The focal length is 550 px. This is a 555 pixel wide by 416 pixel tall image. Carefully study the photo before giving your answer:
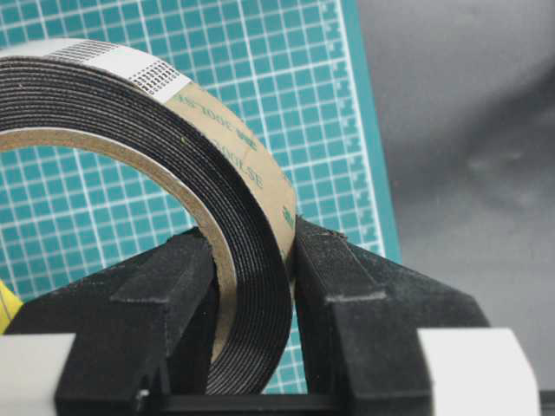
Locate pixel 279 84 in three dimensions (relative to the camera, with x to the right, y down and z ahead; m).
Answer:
(0.007, -0.063, 0.290)

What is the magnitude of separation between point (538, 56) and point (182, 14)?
0.622ft

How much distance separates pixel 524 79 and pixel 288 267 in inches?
9.02

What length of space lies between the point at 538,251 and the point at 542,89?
90 mm

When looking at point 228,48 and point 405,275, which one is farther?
point 228,48

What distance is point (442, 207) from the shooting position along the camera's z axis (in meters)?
0.303

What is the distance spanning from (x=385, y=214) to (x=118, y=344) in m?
0.242

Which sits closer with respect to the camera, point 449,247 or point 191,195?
point 191,195

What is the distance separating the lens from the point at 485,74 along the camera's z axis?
0.293 metres

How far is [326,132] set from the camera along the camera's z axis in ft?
0.963

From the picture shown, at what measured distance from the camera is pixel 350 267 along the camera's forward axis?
0.105 m

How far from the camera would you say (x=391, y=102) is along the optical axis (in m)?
0.294

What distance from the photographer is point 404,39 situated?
28.9cm

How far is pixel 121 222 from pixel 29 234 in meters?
0.050

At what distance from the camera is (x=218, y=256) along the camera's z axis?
123 millimetres

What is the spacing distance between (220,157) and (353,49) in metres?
0.199

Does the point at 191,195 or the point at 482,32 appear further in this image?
the point at 482,32

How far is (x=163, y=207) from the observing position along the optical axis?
29.8 cm

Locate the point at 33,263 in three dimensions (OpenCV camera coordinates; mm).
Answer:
(-128, 32, 300)

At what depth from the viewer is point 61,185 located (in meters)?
0.295

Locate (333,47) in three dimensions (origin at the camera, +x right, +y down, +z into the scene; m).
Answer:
(0.035, -0.082, 0.287)
